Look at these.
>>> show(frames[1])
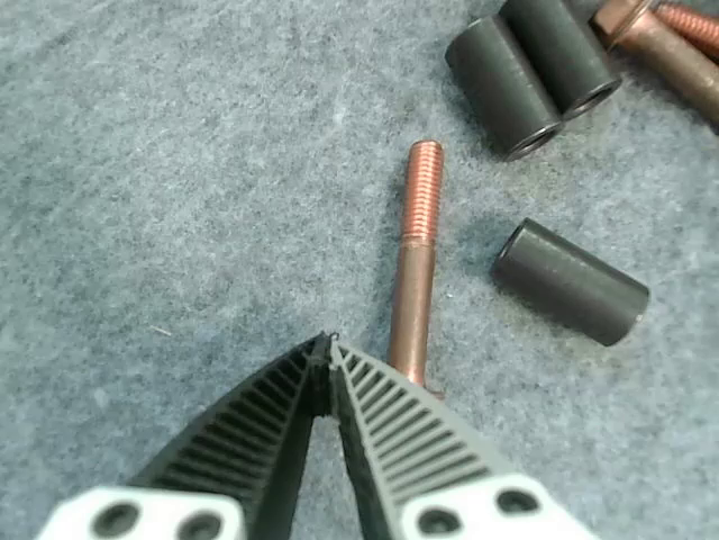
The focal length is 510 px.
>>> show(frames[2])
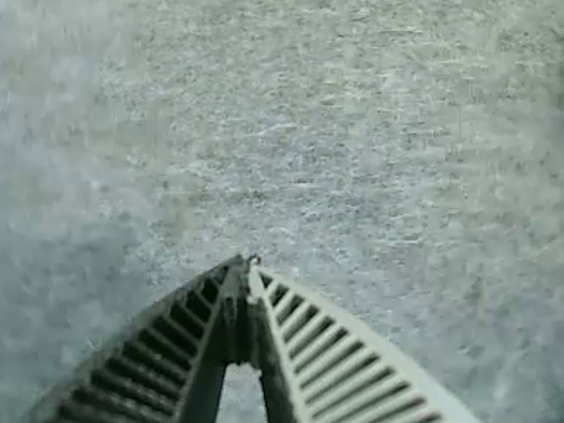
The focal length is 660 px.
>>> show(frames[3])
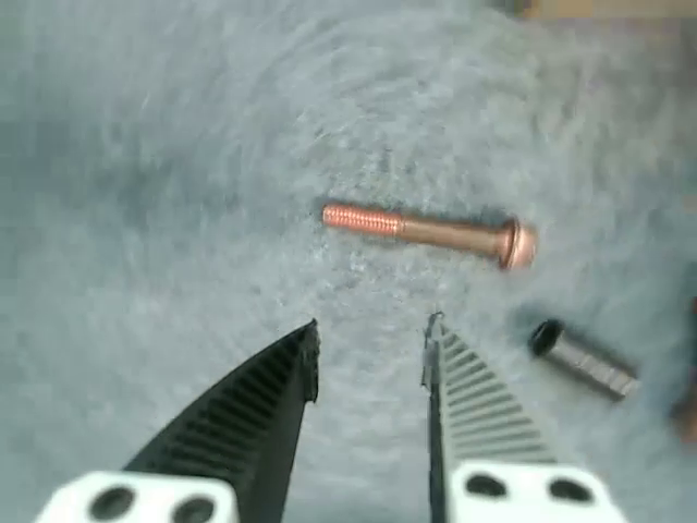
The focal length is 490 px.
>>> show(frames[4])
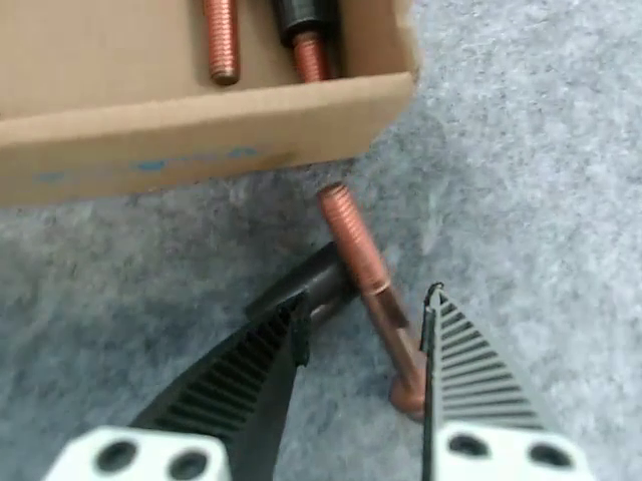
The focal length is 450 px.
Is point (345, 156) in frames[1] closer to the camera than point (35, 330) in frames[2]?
yes

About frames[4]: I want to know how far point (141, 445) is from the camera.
2.9 inches

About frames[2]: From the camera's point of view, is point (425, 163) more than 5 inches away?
yes

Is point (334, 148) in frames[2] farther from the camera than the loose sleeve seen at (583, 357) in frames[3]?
yes

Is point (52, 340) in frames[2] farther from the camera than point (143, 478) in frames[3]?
yes

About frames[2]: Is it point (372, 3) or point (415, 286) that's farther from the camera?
point (372, 3)

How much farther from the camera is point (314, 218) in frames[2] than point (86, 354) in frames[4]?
3.4 inches

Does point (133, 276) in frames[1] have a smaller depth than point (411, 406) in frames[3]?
yes

